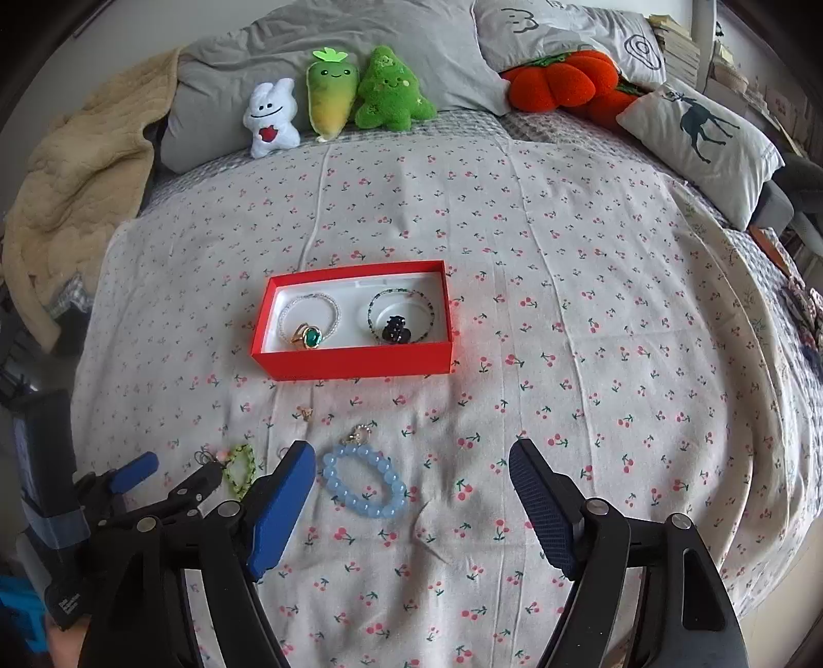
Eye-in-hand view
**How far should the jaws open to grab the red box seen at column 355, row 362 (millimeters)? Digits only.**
109

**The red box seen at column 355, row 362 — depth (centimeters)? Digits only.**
27.1

